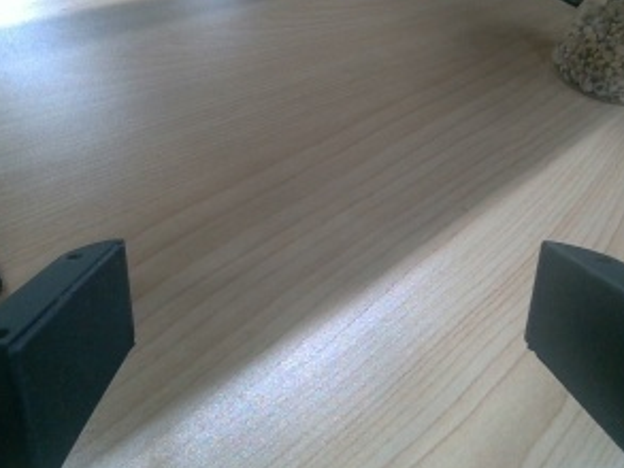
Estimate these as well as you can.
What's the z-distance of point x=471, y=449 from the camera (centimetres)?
14.3 cm.
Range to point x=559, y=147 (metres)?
0.249 m.
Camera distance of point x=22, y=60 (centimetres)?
21.5 cm.
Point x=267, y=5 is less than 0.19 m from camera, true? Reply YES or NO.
NO.
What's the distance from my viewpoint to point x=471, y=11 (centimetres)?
33.4 cm.
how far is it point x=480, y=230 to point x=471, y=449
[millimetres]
92 mm.
